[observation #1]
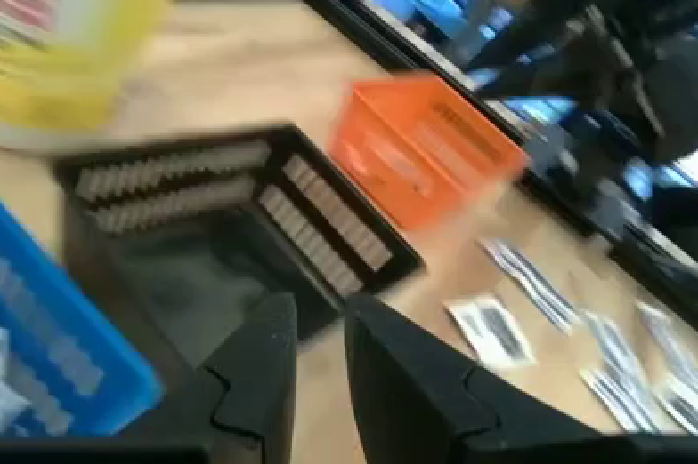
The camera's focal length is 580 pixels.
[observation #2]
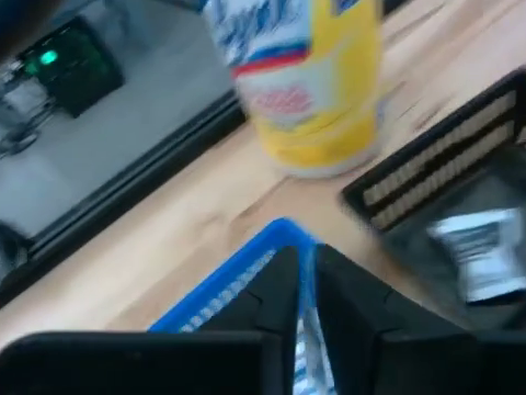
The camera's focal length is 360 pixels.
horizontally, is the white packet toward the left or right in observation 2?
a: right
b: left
a
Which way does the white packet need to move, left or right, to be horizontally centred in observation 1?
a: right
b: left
b
